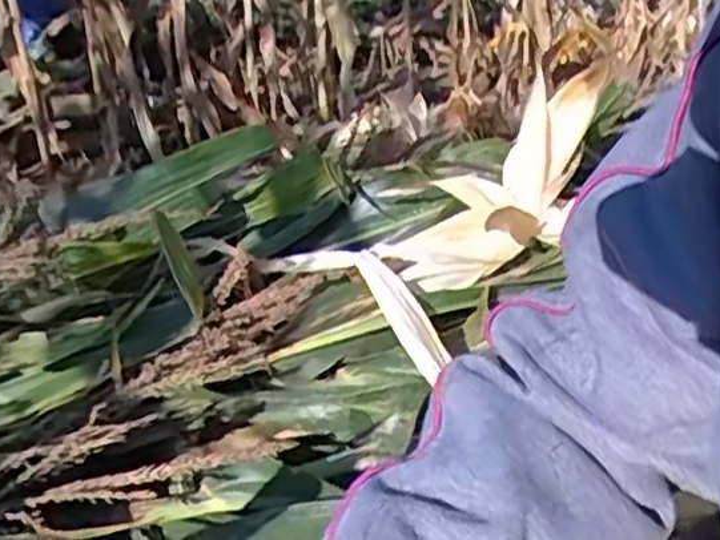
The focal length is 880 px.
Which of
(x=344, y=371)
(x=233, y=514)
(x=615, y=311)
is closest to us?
(x=615, y=311)

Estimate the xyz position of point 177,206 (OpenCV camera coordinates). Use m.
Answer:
(-0.251, -0.087, 1.214)

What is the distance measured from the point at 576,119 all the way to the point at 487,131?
6.001 ft

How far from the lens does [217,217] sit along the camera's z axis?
4.177 feet

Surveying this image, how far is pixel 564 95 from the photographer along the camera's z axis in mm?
1036

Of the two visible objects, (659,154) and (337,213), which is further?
(337,213)

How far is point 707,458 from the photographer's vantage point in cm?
34.0

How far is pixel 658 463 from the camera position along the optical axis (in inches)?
13.71

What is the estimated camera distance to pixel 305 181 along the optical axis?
137.1 cm

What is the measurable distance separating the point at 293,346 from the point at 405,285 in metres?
0.15

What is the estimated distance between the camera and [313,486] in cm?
88.4

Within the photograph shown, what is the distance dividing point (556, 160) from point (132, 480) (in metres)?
0.61

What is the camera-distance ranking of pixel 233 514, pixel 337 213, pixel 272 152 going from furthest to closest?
pixel 272 152
pixel 337 213
pixel 233 514

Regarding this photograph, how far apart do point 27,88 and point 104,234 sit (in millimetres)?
1821

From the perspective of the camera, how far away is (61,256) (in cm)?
108.5

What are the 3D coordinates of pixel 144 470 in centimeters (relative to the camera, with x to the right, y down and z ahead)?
(-20.7, 19.2, 84.7)

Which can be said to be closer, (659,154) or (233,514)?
(659,154)

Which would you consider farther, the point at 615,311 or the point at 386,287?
the point at 386,287

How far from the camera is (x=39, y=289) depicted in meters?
1.09

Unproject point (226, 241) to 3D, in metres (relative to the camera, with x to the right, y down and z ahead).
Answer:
(-0.188, -0.041, 1.249)

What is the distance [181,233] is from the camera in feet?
3.88

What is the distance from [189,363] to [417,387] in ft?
0.83

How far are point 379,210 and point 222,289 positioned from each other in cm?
29.3
